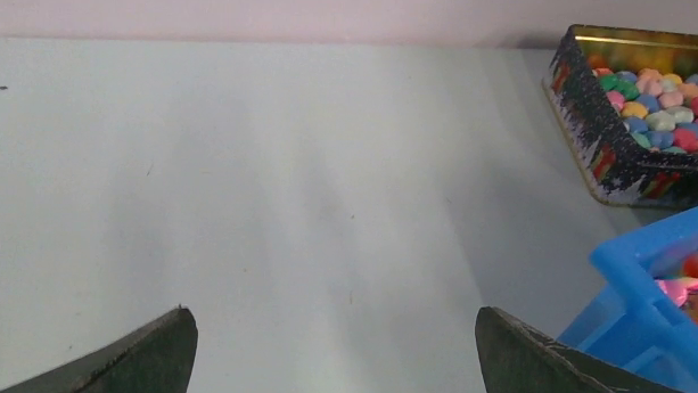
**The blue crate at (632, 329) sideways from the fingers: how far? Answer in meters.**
right: 0.122

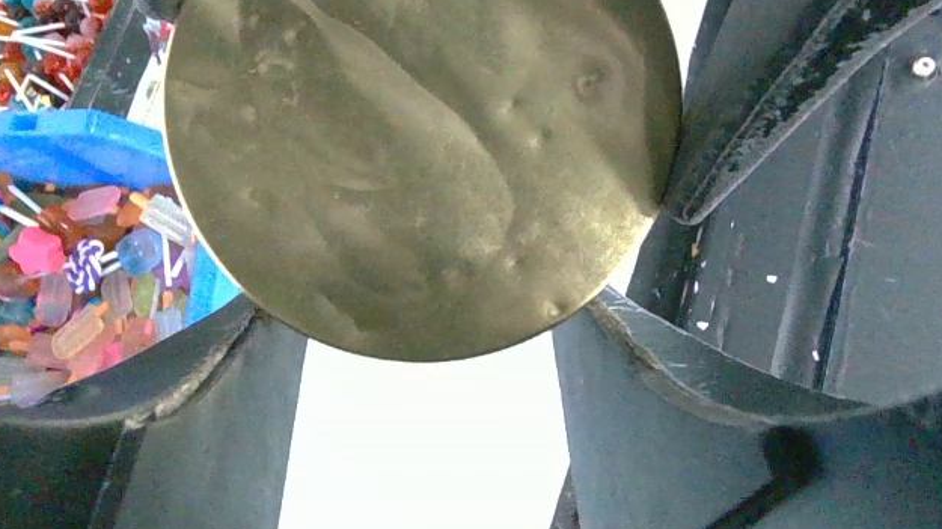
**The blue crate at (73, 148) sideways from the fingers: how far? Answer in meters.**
left: 0.154

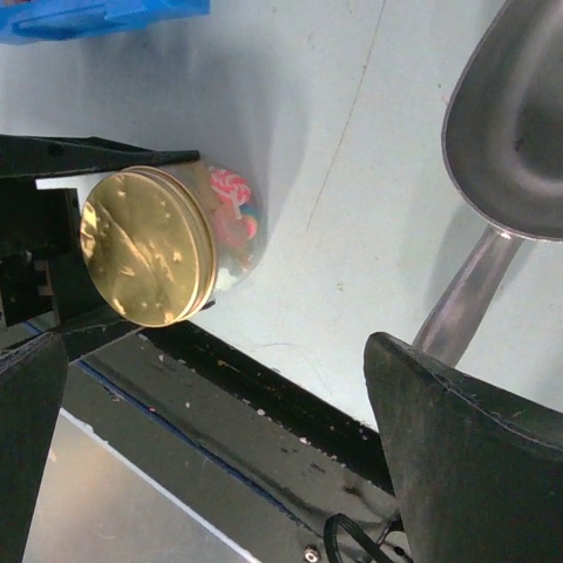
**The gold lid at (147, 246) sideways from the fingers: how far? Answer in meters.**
left: 0.033

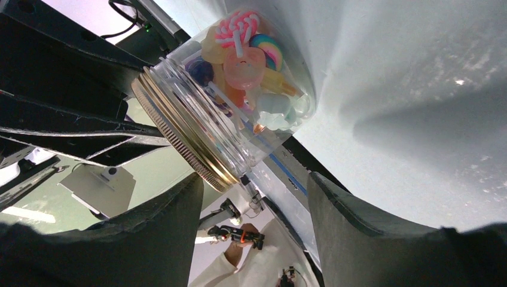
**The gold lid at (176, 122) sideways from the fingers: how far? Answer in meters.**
left: 0.033

